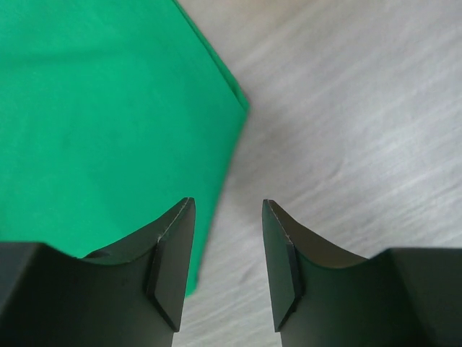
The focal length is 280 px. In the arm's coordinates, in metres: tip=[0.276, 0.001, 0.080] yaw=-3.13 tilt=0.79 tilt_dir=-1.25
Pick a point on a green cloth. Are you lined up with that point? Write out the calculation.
Green cloth: pixel (123, 108)
Spot straight below the gripper: (255, 185)
Error right in the picture ~ -0.112 m
Error up in the picture ~ 0.059 m
Picture right, in the arm's axes = (cos(yaw), sin(yaw)) = (cos(-3.13), sin(-3.13)) = (-1.000, -0.012)
Picture up, in the arm's axes = (-sin(yaw), cos(yaw)) = (0.012, -1.000)
Move = error right * picture right + error up * picture up = -0.112 * (-1.000, -0.012) + 0.059 * (0.012, -1.000) = (0.113, -0.058) m
Target = tip + move = (0.276, 0.001) + (0.113, -0.058) = (0.389, -0.057) m
Length of the move = sqrt(0.113**2 + (-0.058)**2) = 0.127 m
Lined up (within 0.02 m)? 0.127 >= 0.02, so no
